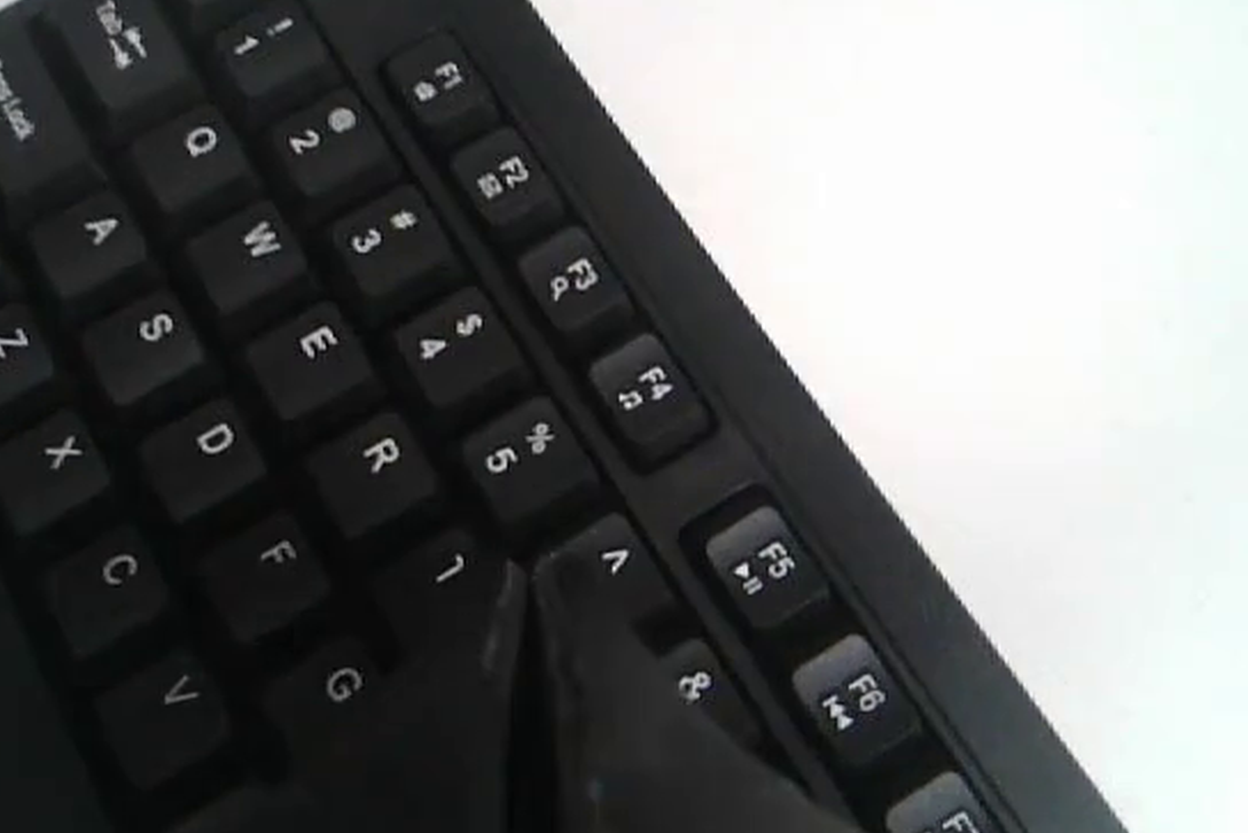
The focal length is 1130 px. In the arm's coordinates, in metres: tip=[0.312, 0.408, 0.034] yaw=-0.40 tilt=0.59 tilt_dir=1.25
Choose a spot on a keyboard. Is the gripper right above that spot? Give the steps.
Keyboard: at (242, 301)
Spot straight below the gripper: (531, 695)
Offset right in the image ~ -0.042 m
Offset up in the image ~ 0.054 m
Image right, in the arm's axes = (cos(yaw), sin(yaw)) = (cos(-0.40), sin(-0.40)) = (0.921, -0.389)
Image up, in the arm's axes = (-sin(yaw), cos(yaw)) = (0.389, 0.921)
Move = offset right * image right + offset up * image up = -0.042 * (0.921, -0.389) + 0.054 * (0.389, 0.921) = (-0.018, 0.066) m
New position = tip + move = (0.312, 0.408) + (-0.018, 0.066) = (0.294, 0.474) m
Length of the move = sqrt((-0.018)**2 + 0.066**2) = 0.068 m
Lined up (within 0.02 m)? 0.068 >= 0.02, so no
